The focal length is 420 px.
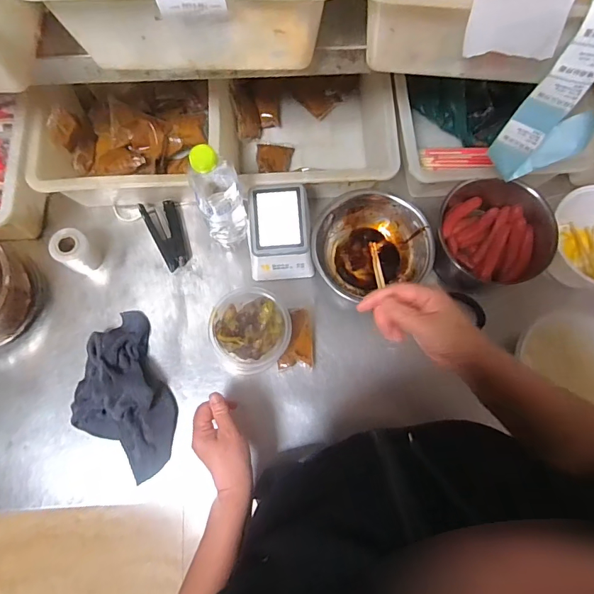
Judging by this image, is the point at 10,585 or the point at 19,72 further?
the point at 10,585

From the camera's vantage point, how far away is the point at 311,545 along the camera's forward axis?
0.295m

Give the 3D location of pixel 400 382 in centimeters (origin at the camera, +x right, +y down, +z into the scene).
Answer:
(16.0, 13.3, 65.6)

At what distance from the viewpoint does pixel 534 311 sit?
2.129 feet

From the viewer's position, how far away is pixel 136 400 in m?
0.587

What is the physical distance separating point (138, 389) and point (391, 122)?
0.545 meters

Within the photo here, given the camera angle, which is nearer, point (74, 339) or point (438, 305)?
point (438, 305)

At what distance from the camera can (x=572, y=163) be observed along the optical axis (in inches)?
24.98

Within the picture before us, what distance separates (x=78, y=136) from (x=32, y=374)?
14.96 inches

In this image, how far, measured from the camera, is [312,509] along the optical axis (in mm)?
341

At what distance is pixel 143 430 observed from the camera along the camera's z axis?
0.616 m

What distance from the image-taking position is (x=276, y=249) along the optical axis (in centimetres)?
62.6

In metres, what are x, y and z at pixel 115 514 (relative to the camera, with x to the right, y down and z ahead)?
(-0.579, 0.694, 1.348)

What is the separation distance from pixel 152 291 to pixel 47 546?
106.1 cm

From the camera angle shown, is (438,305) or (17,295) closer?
(438,305)

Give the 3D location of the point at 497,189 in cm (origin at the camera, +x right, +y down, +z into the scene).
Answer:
(33.7, -18.0, 70.9)

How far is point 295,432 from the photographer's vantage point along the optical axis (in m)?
0.636

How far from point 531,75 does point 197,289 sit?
20.64 inches

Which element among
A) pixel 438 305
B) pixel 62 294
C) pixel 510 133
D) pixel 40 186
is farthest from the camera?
pixel 62 294

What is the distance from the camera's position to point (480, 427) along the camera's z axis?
1.314 ft

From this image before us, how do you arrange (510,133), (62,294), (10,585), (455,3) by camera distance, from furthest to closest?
(10,585) → (62,294) → (510,133) → (455,3)

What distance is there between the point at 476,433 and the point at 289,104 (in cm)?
63.1

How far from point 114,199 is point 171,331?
0.805 ft
